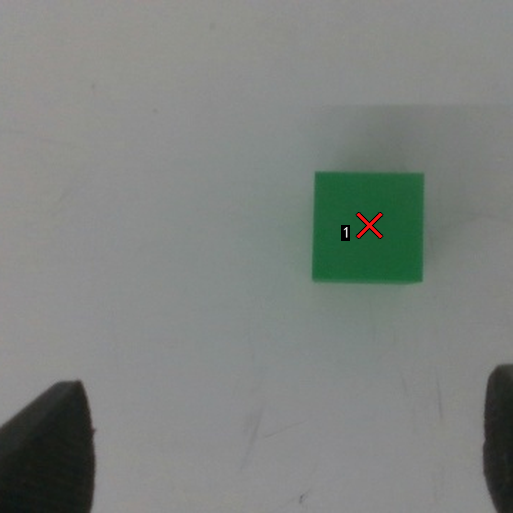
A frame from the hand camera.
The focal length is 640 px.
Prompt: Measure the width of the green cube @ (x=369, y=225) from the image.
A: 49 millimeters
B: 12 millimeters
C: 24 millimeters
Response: A

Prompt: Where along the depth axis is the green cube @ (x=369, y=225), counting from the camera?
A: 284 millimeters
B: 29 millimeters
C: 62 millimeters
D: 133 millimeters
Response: A

